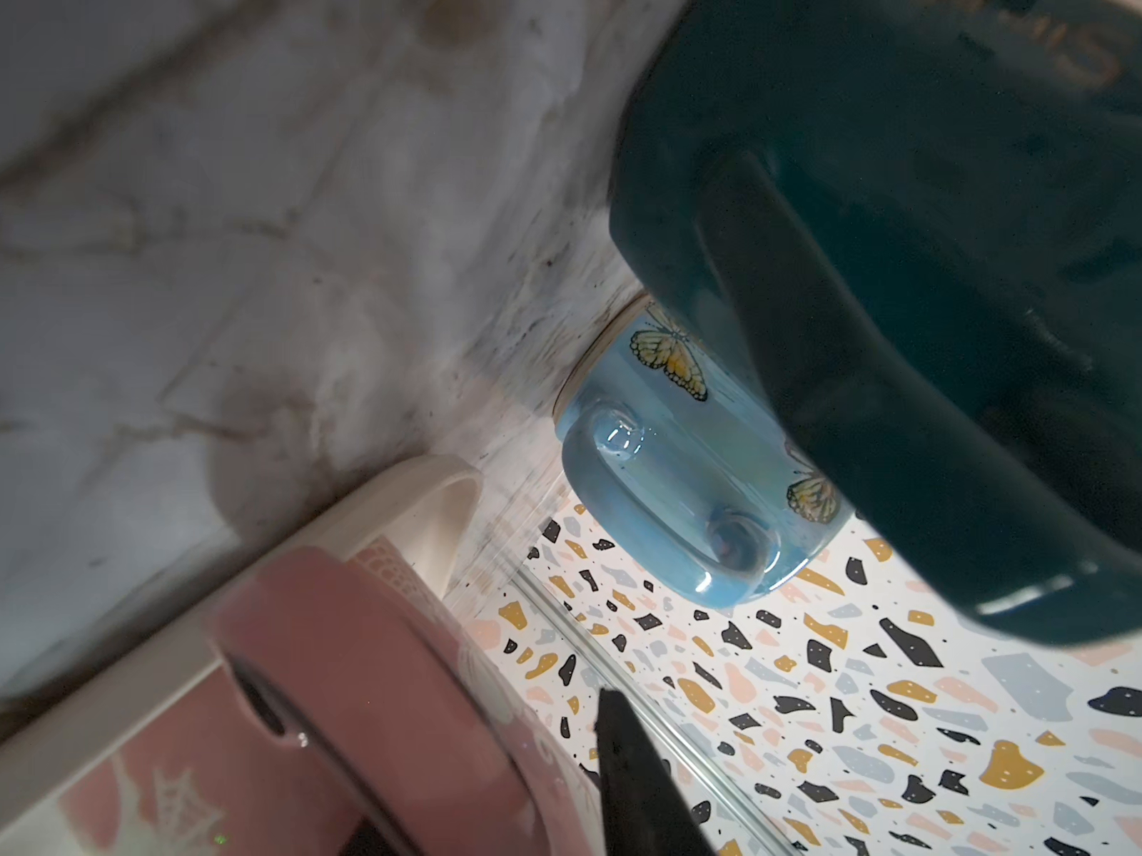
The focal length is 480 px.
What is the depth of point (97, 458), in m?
0.060
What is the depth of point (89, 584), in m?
0.073
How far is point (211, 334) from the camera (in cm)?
6.1
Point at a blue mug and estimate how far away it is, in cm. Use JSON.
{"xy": [686, 471], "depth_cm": 18.6}
